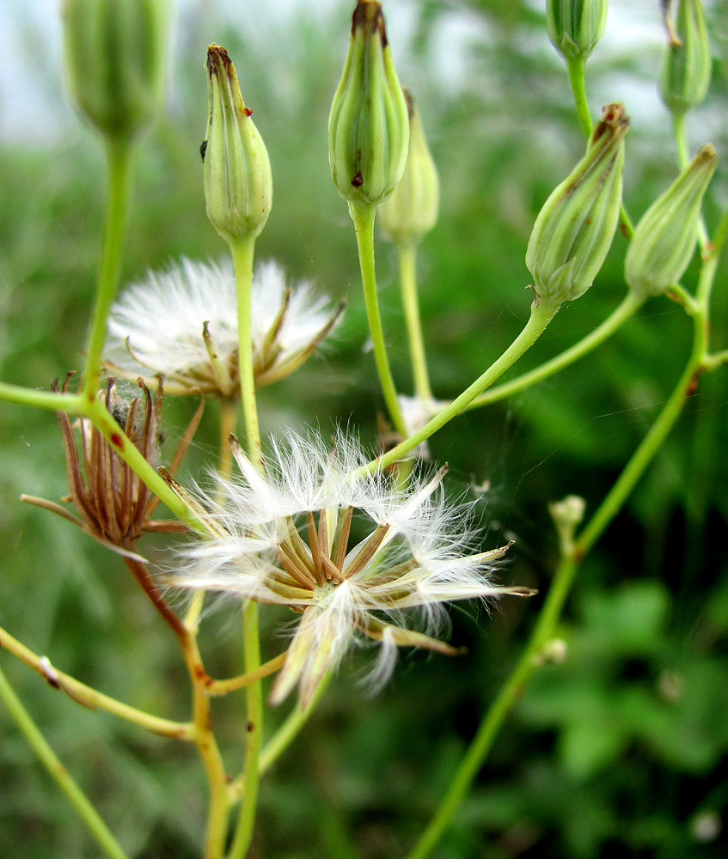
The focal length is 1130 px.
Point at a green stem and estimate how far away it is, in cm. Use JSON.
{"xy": [109, 256], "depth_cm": 5.5}
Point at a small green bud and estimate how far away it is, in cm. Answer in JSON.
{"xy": [579, 216], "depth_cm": 6.7}
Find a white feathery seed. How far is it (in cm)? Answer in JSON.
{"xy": [333, 565], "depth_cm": 7.1}
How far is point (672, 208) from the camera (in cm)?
7.6
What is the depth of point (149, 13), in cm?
5.4
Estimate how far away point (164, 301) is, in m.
0.09
